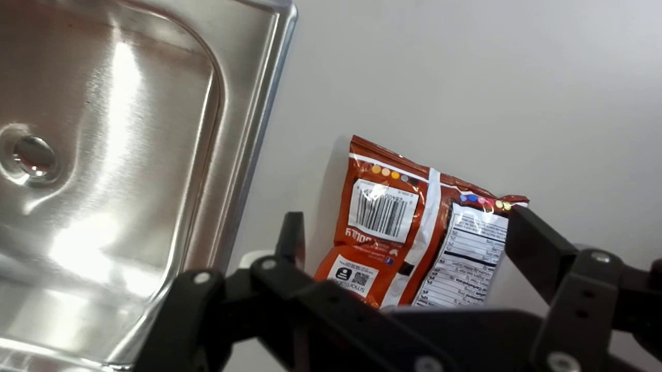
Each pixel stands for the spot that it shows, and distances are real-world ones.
[INFO] Distance (the point at (x=393, y=57), the point at (x=568, y=169)): 14.8 centimetres
[INFO] farther from viewpoint the point at (x=481, y=148) vs the point at (x=6, y=342): The point at (x=6, y=342)
[INFO] viewer distance to the point at (x=487, y=35): 24.3 centimetres
[INFO] the point at (x=20, y=27) distance from lens: 24.6 centimetres
[INFO] depth of the point at (x=493, y=84): 25.2 centimetres
[INFO] the point at (x=393, y=57) camera distance: 24.8 centimetres
